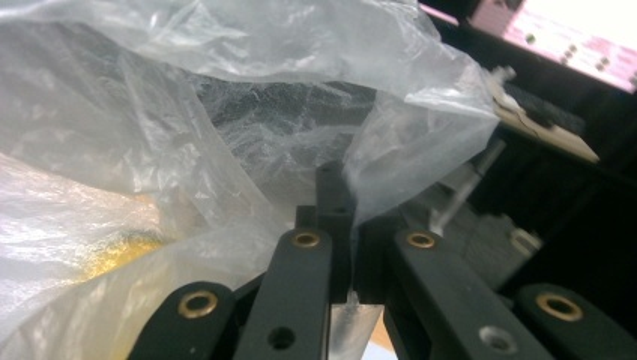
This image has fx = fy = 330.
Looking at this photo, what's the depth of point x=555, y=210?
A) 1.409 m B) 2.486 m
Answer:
A
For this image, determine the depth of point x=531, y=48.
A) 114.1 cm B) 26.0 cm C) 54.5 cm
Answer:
A
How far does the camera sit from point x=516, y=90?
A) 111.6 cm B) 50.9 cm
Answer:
A
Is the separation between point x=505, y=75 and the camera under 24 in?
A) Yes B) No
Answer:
B
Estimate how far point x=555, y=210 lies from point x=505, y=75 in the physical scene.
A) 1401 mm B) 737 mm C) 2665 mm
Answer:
B
